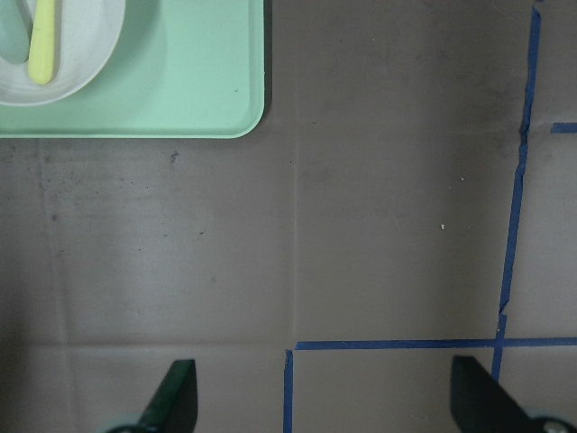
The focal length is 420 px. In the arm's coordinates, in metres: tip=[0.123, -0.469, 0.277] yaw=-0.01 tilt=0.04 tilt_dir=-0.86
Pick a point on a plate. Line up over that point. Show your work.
Plate: pixel (88, 26)
Going straight down, the gripper lands at: (294, 233)
Offset right in the picture: about -0.190 m
Offset up in the picture: about 0.204 m
Picture right, in the arm's axes = (cos(yaw), sin(yaw)) = (cos(-0.01), sin(-0.01)) = (1.000, -0.010)
Picture up, in the arm's axes = (-sin(yaw), cos(yaw)) = (0.010, 1.000)
Move = offset right * picture right + offset up * picture up = -0.190 * (1.000, -0.010) + 0.204 * (0.010, 1.000) = (-0.188, 0.206) m
Goal = tip + move = (0.123, -0.469) + (-0.188, 0.206) = (-0.065, -0.263) m
Distance to move = sqrt((-0.188)^2 + 0.206^2) = 0.279 m
Lined up before the move (within 0.02 m)? 0.279 >= 0.02, so no
